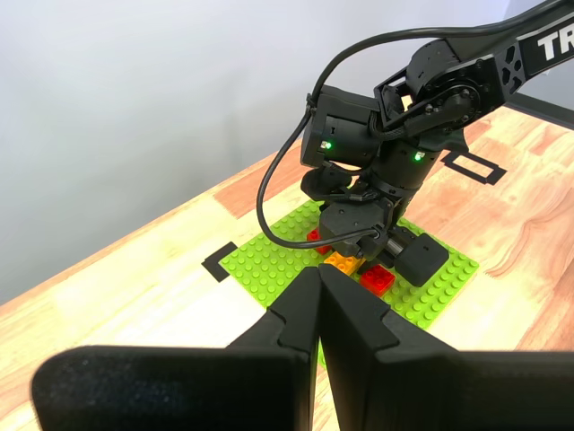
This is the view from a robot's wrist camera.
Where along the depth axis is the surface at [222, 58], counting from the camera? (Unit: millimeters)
approx. 1082 mm
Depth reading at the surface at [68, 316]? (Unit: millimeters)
approx. 444 mm
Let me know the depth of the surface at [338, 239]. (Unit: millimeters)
approx. 341 mm
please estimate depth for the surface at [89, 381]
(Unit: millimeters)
approx. 35 mm
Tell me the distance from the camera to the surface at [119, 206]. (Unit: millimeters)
approx. 1111 mm
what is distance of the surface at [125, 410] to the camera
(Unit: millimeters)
approx. 36 mm
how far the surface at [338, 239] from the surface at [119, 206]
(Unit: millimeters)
approx. 961 mm
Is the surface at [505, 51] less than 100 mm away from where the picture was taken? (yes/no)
no
